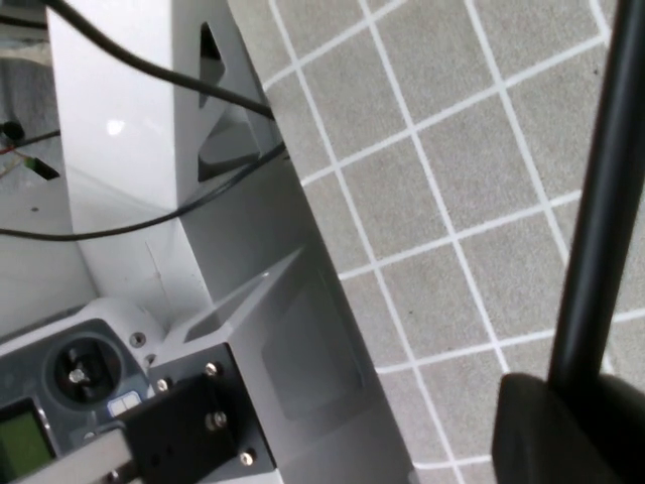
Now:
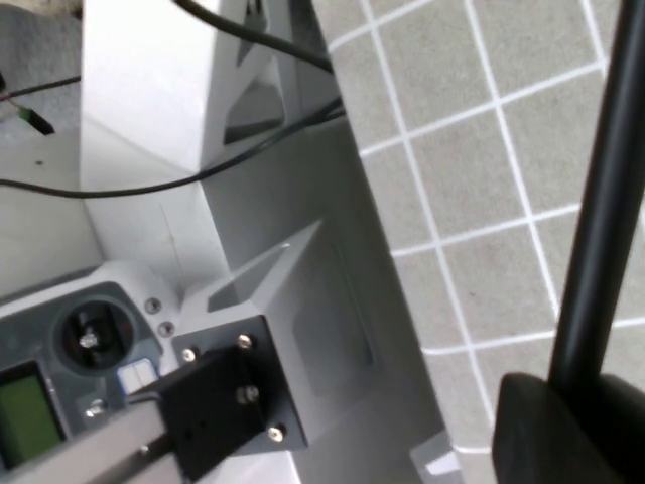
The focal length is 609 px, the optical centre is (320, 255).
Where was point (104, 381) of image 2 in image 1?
[95, 415]
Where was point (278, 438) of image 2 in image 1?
[248, 462]
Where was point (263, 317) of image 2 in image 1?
[227, 344]
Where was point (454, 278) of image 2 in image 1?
[392, 298]
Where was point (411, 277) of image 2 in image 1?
[355, 299]
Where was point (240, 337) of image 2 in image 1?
[207, 365]
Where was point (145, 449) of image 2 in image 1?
[115, 475]
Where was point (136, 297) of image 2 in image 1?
[121, 332]
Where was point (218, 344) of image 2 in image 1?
[188, 373]
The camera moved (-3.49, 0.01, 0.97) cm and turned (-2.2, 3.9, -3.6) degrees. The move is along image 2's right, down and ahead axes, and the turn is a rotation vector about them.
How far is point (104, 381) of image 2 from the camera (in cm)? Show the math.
In image 1: (95, 415)
Lens distortion: small
Corrected for the turn = (95, 415) rotated by (2.2, -3.9, 3.6) degrees = (40, 378)
Disparity in x = 40 - 104 = -64 px
Pixels from centre = 40 - 320 = -280 px
Depth = (focal length * move right - pixels from centre * move ahead) / disparity = (609 * (-3.49) - (-280) * 0.97) / (-64) = (-2125.41 - (-271.6)) / (-64) = -1853.81 / (-64) = 29.0 cm
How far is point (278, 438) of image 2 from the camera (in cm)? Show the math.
In image 1: (248, 462)
Lens distortion: small
Corrected for the turn = (248, 462) rotated by (2.2, -3.9, 3.6) degrees = (195, 432)
Disparity in x = 195 - 278 = -83 px
Pixels from centre = 195 - 320 = -125 px
Depth = (focal length * move right - pixels from centre * move ahead) / disparity = (609 * (-3.49) - (-125) * 0.97) / (-83) = (-2125.41 - (-121.25)) / (-83) = -2004.16 / (-83) = 24.1 cm
